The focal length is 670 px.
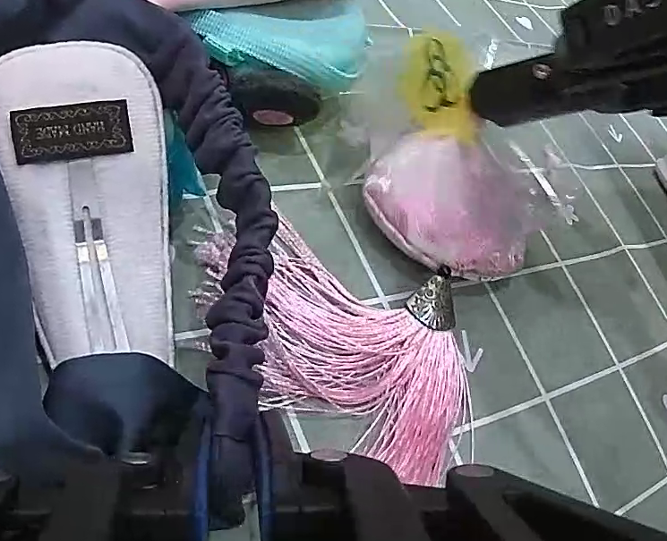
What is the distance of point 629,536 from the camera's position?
77mm

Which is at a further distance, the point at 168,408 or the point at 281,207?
the point at 281,207

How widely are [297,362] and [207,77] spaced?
8.4 cm

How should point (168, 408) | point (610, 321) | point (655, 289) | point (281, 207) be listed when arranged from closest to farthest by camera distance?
point (168, 408), point (281, 207), point (610, 321), point (655, 289)

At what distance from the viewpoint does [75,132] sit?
165 millimetres

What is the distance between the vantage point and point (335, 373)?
0.187 m

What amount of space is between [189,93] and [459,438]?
129 millimetres

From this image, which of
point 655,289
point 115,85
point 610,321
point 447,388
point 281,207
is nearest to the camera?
point 115,85

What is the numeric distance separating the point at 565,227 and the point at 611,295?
36 millimetres

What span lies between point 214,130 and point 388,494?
118mm

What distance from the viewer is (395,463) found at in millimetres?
178

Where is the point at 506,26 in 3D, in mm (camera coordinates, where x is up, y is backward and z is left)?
(146, -378, -108)

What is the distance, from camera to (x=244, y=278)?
0.514 ft

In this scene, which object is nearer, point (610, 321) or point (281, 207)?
point (281, 207)

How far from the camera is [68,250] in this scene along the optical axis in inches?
6.45

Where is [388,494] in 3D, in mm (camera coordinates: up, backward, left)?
(-32, -92, -8)

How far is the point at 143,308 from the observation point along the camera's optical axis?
16.8 cm

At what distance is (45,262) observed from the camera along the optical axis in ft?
0.525

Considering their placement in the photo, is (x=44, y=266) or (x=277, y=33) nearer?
(x=44, y=266)

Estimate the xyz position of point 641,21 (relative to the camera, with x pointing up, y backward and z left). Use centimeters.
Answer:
(6.0, -14.5, -7.8)

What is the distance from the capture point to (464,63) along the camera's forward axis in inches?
8.71

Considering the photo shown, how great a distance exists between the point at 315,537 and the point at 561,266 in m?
0.196

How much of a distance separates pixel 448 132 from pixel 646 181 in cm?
17.6
